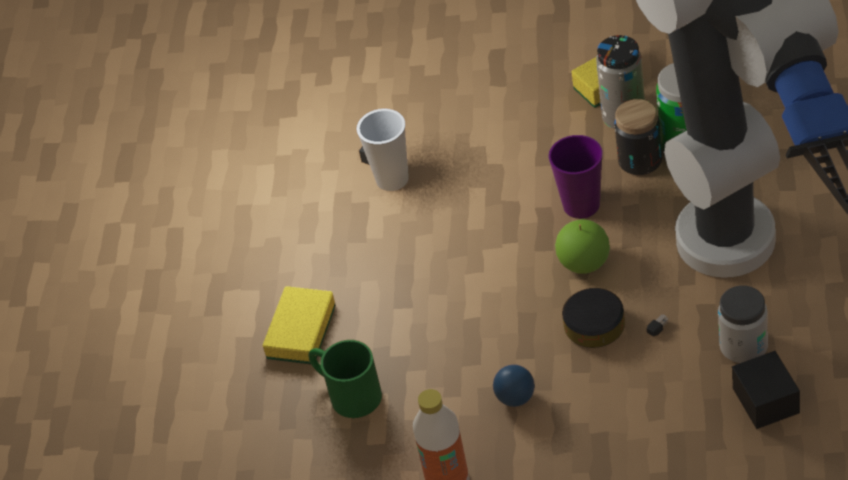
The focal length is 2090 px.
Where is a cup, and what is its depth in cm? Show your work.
Location: (577, 174)
Edges: (576, 135), (576, 218)
Size in the image = 218 - 135 = 83 px
Actual size ≈ 12.1 cm
Distance = focal length * actual size / size in the image = 2090 * 12.1 / 83 = 304.7 cm
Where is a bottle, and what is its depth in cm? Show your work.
Location: (439, 439)
Edges: (416, 441), (459, 432)
Size in the image = sqrt((459 - 416)^2 + (441 - 432)^2) = 44 px
Actual size ≈ 5.6 cm
Distance = focal length * actual size / size in the image = 2090 * 5.6 / 44 = 266.0 cm
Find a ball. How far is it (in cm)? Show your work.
Location: (513, 385)
Edges: (493, 385), (534, 385)
Size in the image = 534 - 493 = 41 px
Actual size ≈ 5.5 cm
Distance = focal length * actual size / size in the image = 2090 * 5.5 / 41 = 280.4 cm
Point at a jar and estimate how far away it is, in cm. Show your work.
Location: (743, 324)
Edges: (741, 285), (744, 361)
Size in the image = sqrt((744 - 741)^2 + (361 - 285)^2) = 76 px
Actual size ≈ 10.5 cm
Distance = focal length * actual size / size in the image = 2090 * 10.5 / 76 = 288.8 cm
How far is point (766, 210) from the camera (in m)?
2.944
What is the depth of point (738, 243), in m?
2.909
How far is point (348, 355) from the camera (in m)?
2.850
